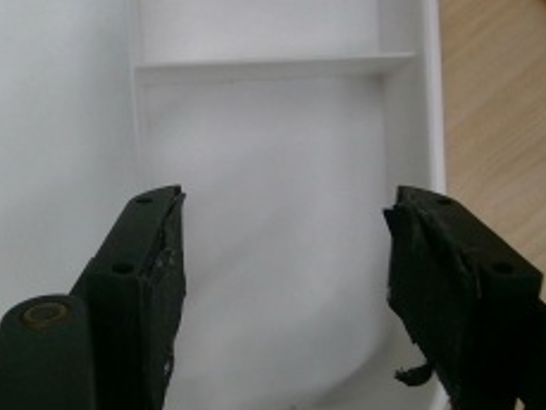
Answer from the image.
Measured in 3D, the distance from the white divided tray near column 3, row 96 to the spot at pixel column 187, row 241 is 6.8 cm.
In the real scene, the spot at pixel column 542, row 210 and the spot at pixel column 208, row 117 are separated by 11.2 cm, point to point.
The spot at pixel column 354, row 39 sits 16.1 cm from the camera.
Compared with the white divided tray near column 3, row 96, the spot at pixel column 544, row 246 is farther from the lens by 2.8 cm.
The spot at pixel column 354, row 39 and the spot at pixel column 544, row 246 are 9.2 cm apart.
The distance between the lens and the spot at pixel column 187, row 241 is 15.6 cm.
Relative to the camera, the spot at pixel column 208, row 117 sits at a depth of 15.5 cm.
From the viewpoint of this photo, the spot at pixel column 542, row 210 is 17.3 cm away.
